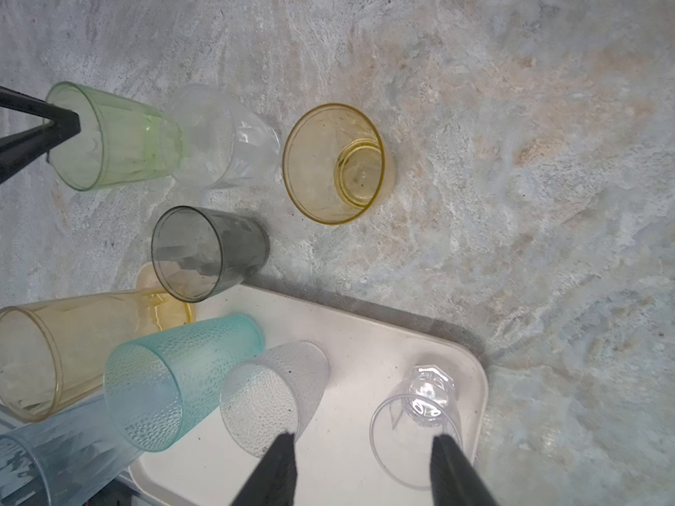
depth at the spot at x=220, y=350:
30.6 cm.
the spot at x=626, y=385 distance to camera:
24.3 cm.
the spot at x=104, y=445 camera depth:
33.4 cm.
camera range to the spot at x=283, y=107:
34.1 cm.
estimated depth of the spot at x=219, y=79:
36.6 cm.
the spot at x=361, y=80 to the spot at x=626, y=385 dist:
31.2 cm.
